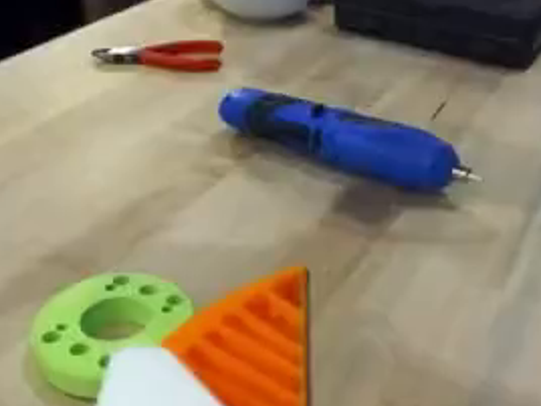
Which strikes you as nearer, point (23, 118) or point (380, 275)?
point (380, 275)

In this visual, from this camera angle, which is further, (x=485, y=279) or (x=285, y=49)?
(x=285, y=49)

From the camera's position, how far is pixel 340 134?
0.56 m

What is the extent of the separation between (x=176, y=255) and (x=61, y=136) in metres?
0.20

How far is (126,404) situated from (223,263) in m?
0.34

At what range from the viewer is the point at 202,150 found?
61.4 cm

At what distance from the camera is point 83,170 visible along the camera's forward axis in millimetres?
584

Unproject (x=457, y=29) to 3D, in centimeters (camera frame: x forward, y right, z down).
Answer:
(78.5, 19.7, -18.2)

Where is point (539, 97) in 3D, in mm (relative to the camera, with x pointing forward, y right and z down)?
(718, 263, -102)

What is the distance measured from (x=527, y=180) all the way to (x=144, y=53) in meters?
0.41

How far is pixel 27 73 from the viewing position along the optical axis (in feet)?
2.45

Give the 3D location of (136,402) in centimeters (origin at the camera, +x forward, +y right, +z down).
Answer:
(14.2, -2.6, 3.9)

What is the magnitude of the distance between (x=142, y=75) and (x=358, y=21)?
262mm

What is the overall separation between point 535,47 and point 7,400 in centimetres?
63.9

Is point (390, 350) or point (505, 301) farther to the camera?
point (505, 301)

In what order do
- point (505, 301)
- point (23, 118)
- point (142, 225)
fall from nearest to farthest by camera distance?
point (505, 301)
point (142, 225)
point (23, 118)

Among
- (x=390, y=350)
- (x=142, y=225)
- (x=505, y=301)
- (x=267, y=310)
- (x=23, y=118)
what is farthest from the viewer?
(x=23, y=118)

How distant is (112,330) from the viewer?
0.42 meters

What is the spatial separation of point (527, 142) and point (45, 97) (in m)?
0.44

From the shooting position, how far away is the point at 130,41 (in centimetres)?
83.1

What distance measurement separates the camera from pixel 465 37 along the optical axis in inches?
30.88

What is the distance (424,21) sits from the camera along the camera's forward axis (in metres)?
0.80

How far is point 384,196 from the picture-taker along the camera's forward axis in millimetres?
554
